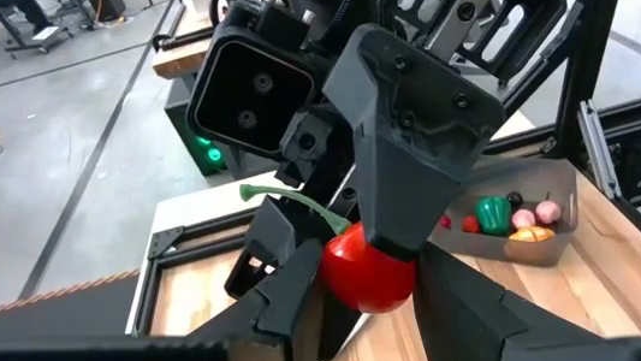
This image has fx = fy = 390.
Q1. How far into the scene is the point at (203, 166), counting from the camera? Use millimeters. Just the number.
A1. 2357

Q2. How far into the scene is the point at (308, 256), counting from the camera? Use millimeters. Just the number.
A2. 91

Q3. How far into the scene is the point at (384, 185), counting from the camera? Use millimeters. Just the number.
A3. 108

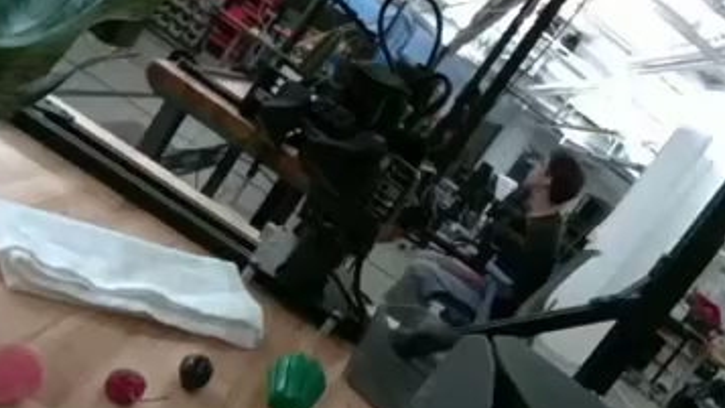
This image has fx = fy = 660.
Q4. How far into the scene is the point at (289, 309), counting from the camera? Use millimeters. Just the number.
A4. 755

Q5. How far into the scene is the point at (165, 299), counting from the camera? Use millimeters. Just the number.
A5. 561

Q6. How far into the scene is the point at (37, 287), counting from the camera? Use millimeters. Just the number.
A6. 490

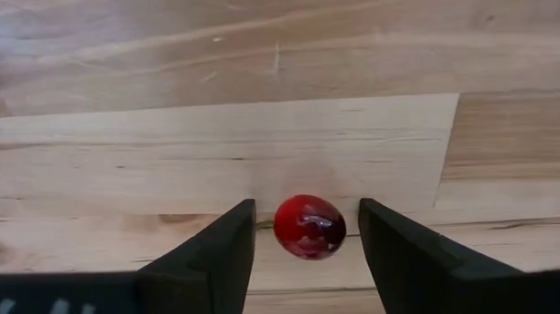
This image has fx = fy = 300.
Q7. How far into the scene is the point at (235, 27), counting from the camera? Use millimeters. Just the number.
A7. 82

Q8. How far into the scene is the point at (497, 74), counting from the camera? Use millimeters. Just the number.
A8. 84

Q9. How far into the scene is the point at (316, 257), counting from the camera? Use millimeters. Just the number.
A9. 97

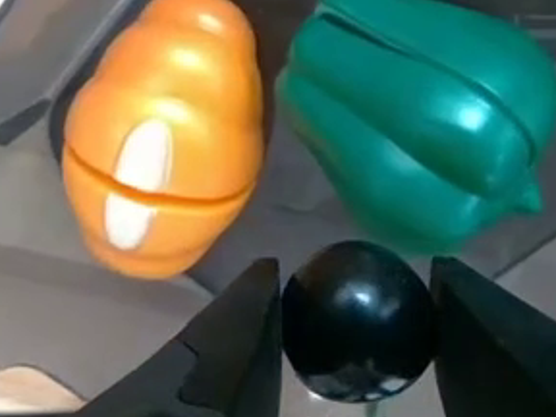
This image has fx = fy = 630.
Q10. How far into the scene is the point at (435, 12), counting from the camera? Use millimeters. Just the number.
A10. 114

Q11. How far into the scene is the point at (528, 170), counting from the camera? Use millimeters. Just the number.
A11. 113

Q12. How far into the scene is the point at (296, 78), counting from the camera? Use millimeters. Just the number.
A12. 123

